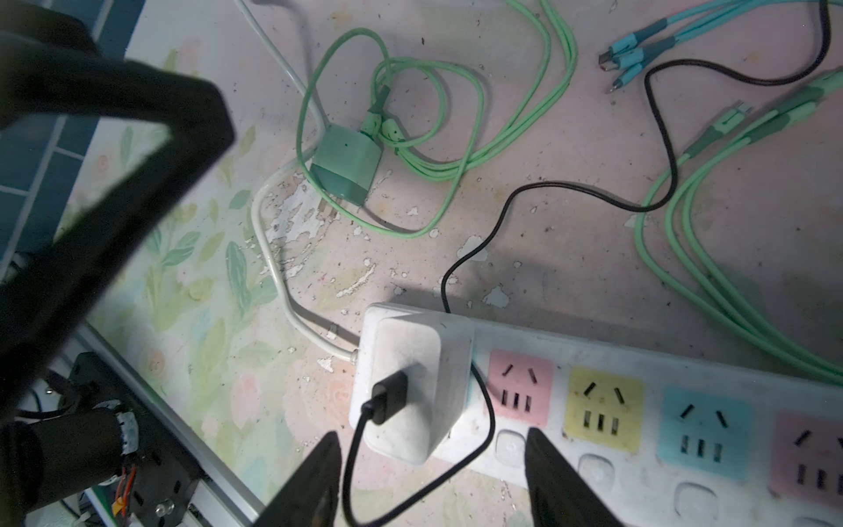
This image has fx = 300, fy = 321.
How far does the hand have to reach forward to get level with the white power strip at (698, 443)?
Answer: around 2.8cm
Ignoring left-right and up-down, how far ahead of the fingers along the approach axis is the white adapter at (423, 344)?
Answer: around 3.5cm
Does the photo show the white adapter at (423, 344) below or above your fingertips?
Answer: above
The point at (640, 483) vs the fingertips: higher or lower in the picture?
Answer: lower
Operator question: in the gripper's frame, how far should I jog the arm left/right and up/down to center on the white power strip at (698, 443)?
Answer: right 12.8cm and down 4.1cm
